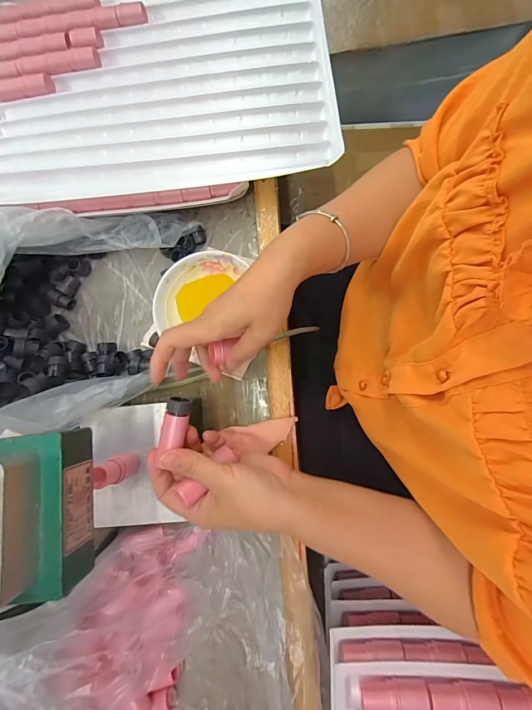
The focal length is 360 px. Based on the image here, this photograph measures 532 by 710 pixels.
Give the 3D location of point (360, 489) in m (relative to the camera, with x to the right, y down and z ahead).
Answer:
(0.088, 0.119, 0.347)

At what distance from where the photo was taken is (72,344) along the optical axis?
18.33 inches

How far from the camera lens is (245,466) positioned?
1.043 ft

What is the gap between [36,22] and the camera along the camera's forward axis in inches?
17.42

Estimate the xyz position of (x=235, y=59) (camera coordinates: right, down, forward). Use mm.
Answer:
(-39, -382, 423)

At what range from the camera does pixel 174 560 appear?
15.84 inches

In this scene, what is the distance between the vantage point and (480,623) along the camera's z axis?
27.9 cm

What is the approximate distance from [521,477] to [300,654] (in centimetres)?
30.0

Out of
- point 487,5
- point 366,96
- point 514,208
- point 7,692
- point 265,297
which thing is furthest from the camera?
point 366,96

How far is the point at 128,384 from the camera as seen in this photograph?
0.415 metres

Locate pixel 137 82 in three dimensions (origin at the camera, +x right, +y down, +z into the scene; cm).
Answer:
(-16.5, -35.6, 43.4)

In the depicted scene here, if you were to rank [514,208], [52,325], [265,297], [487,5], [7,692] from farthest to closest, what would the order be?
[487,5], [52,325], [7,692], [265,297], [514,208]

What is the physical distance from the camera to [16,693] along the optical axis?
34.7cm

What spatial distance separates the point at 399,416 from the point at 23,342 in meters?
0.418

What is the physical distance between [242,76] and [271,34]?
0.239 feet

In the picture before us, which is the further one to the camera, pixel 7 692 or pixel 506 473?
pixel 7 692

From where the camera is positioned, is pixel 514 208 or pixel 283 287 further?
pixel 283 287

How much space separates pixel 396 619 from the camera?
1.378ft

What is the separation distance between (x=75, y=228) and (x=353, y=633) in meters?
0.527

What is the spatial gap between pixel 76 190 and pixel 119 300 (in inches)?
5.50

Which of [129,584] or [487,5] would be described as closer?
[129,584]

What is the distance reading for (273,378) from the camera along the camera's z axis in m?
0.424

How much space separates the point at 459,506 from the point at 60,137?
57.0 centimetres
